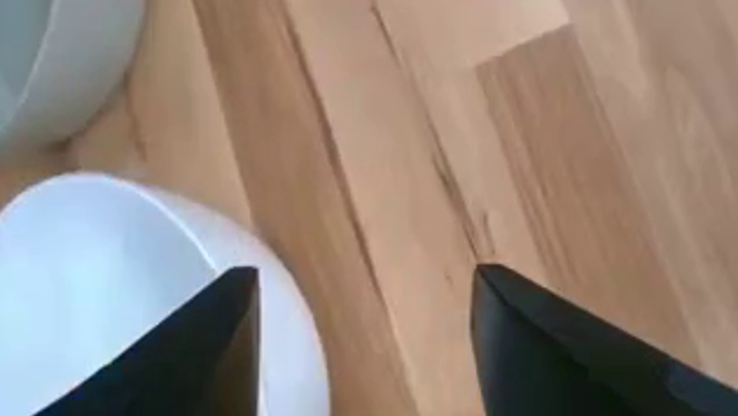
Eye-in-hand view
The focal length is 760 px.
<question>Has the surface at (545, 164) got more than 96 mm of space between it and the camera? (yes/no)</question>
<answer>yes</answer>
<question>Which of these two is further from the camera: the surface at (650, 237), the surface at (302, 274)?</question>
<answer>the surface at (302, 274)</answer>
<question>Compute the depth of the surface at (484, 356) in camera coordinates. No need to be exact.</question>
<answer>101 mm</answer>
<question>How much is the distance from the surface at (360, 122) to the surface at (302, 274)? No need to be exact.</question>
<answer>58 mm</answer>
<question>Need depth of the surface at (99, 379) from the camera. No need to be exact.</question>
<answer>70 mm</answer>
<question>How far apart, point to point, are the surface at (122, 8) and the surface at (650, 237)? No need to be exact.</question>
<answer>207 mm</answer>
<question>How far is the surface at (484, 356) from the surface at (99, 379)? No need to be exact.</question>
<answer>51 mm</answer>
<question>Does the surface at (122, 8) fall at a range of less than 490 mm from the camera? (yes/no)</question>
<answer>yes</answer>
